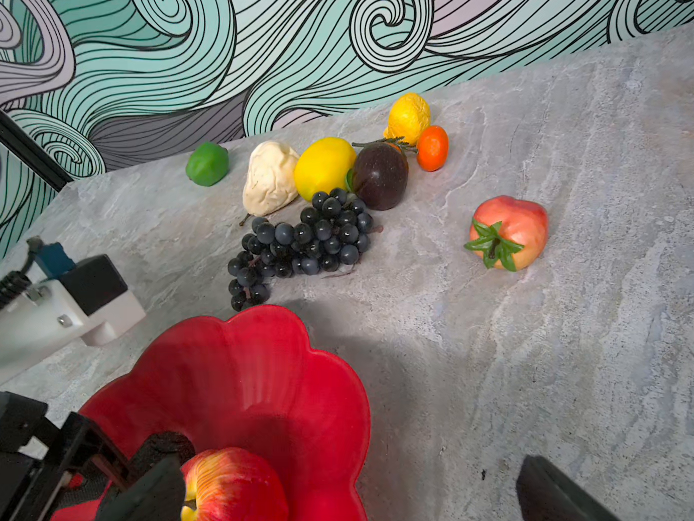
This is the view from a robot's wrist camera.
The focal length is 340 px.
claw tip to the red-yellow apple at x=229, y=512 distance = 12 cm.
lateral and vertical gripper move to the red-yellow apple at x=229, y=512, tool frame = Left by 6 cm, then down by 9 cm.
